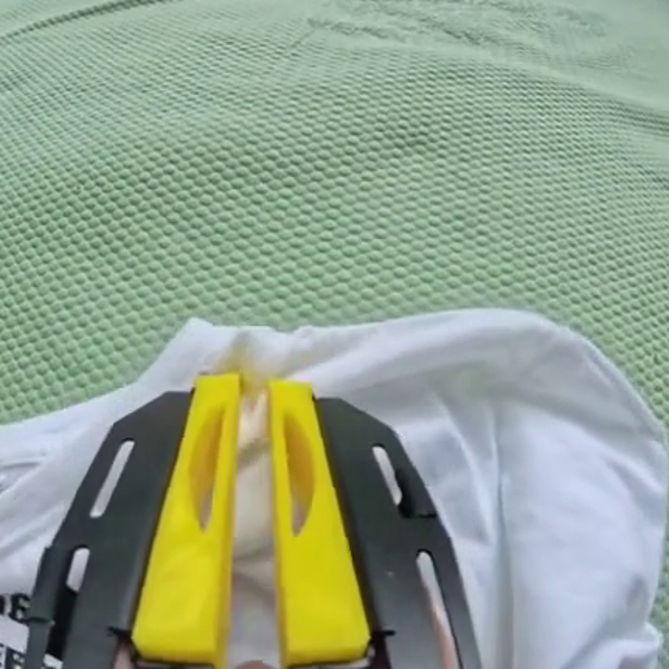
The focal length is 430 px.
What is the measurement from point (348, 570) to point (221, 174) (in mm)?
187

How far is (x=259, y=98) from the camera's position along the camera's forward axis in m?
0.226

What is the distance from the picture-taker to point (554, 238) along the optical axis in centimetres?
20.5

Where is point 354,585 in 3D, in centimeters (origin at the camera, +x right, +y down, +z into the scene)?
(0.4, 4.1, 6.3)

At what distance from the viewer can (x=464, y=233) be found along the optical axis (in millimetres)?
201

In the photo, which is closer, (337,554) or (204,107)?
(337,554)

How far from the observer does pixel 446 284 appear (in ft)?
0.614

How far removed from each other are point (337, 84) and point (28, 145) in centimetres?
18.3

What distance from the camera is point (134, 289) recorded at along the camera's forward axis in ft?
0.562

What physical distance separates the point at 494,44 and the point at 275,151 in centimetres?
20.9

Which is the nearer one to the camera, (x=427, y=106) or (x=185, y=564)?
(x=185, y=564)

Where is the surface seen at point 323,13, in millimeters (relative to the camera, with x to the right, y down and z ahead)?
(1, -244, 283)

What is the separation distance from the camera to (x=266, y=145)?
20.8 cm

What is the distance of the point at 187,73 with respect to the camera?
23.6 cm

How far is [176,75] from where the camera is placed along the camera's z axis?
23.5cm

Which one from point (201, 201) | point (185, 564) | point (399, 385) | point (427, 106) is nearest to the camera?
point (185, 564)

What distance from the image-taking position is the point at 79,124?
0.209 metres

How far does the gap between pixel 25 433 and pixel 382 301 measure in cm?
15.8

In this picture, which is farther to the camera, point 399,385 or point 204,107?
point 204,107

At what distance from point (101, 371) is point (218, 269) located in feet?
0.213

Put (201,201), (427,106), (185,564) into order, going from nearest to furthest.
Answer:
(185,564) → (201,201) → (427,106)

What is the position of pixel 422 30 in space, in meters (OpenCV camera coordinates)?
(0.071, -0.224, 0.279)

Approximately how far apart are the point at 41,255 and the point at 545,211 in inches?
9.97
